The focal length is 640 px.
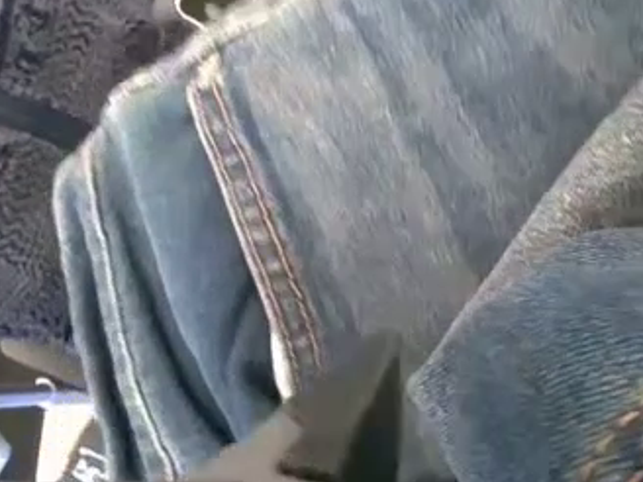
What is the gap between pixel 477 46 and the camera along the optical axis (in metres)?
0.16

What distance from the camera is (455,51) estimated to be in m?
0.16

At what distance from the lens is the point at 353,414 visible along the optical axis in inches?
3.22

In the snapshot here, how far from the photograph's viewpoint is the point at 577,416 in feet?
0.28

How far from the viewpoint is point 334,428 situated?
0.258ft

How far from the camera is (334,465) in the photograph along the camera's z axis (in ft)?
0.23

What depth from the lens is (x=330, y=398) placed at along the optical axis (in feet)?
0.26
